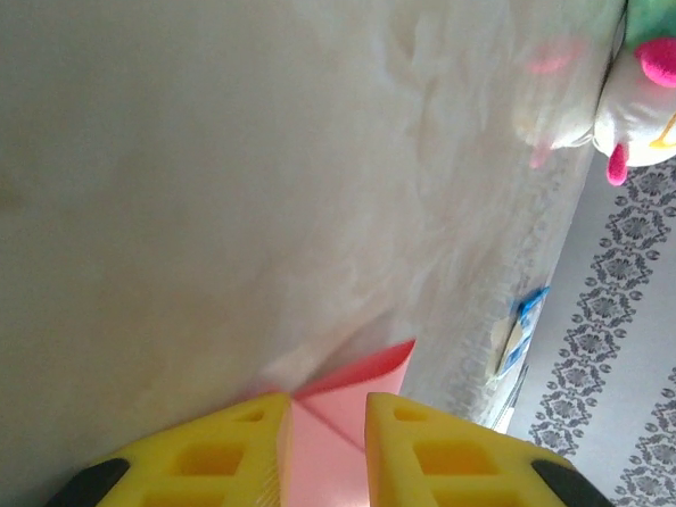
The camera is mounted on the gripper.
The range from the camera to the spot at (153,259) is 6.1 centimetres.
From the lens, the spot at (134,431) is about 6.8 centimetres away.
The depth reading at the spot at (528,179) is 25.9 centimetres.
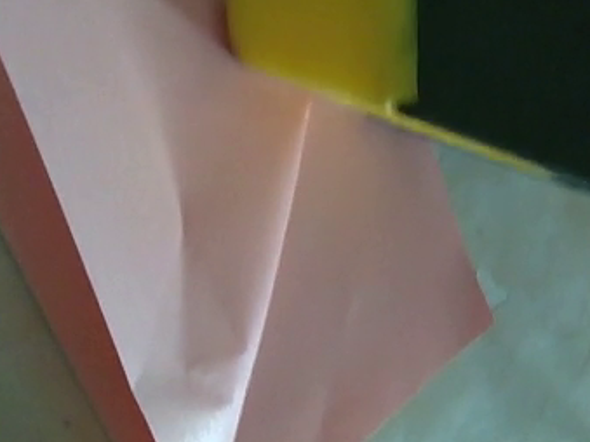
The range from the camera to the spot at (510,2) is 9.9 centimetres.
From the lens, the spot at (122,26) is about 11.8 centimetres away.
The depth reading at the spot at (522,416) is 19.2 centimetres.
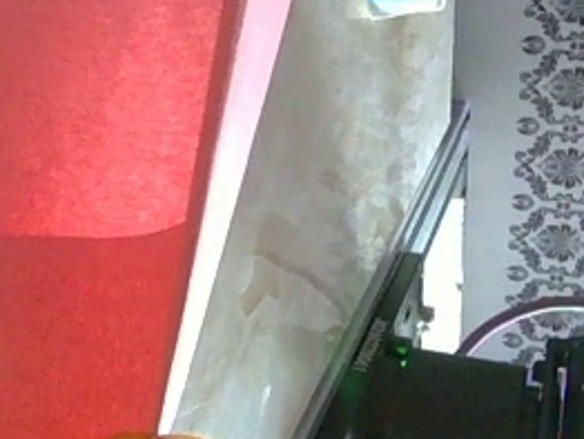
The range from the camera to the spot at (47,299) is 9.6 centimetres.
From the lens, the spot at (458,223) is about 66.9 centimetres away.
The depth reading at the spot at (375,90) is 37.4 centimetres.
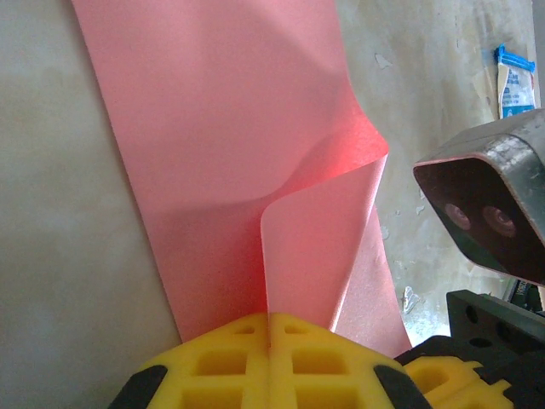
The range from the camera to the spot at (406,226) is 16.7 centimetres.
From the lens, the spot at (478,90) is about 25.5 centimetres away.
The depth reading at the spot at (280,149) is 10.5 centimetres.
